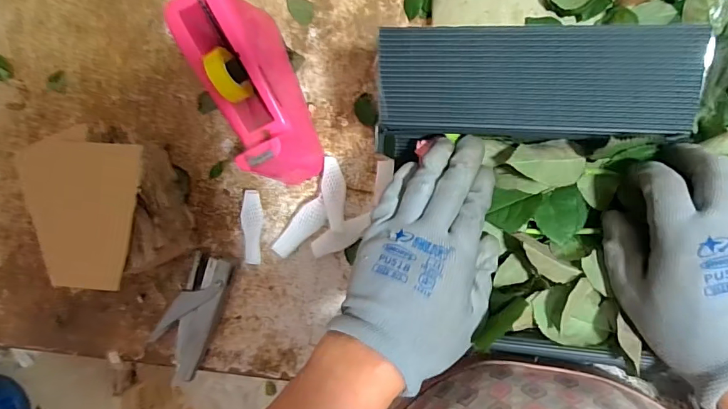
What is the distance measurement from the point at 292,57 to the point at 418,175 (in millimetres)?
273

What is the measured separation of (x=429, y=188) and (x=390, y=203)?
0.031 meters

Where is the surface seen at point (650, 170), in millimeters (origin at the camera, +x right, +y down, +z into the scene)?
(193, -23, 287)

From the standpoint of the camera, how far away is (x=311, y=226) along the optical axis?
0.507 m

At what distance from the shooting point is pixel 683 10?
0.398m

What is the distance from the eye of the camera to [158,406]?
1181mm

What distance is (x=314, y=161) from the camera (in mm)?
505

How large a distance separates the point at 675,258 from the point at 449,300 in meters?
0.140

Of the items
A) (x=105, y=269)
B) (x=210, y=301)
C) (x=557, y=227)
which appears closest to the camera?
(x=557, y=227)

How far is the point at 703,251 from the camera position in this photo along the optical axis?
253mm

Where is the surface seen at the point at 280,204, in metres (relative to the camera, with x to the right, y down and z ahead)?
(-0.097, -0.001, 0.530)

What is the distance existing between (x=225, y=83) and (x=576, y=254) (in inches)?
13.94

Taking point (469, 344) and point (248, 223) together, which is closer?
point (469, 344)

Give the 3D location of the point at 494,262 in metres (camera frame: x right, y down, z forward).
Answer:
(0.095, 0.042, 0.318)

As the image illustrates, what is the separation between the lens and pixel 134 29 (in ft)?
1.830

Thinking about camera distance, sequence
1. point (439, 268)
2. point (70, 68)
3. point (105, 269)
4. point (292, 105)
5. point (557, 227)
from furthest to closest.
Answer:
point (70, 68) > point (292, 105) > point (105, 269) > point (557, 227) > point (439, 268)

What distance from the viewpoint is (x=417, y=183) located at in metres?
0.319

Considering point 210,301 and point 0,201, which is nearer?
point 210,301

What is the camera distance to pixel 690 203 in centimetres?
26.9

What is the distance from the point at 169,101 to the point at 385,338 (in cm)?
42.7

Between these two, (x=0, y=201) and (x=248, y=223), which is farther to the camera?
(x=0, y=201)

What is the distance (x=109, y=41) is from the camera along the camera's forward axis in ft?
1.870

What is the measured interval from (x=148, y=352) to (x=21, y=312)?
0.173 meters
